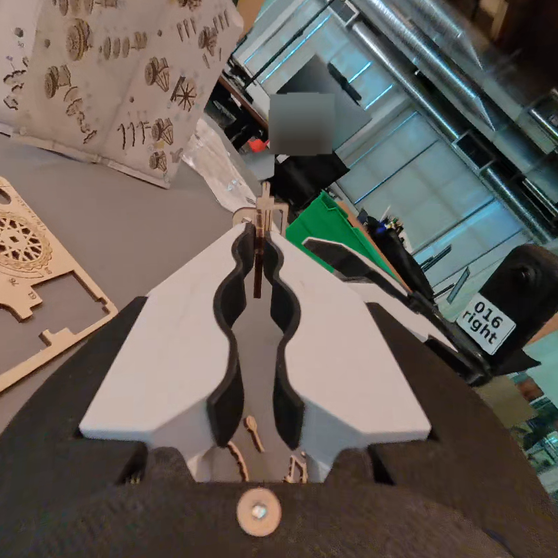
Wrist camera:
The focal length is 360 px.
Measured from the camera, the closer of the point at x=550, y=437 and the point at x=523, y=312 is the point at x=523, y=312.
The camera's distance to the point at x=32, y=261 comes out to 16.0 cm.
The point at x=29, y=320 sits 14.4 cm from the camera.
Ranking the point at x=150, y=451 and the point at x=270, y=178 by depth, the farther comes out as the point at x=270, y=178.
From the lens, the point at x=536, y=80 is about 405.4 cm away.
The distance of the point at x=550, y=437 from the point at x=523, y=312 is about 544.3 cm.
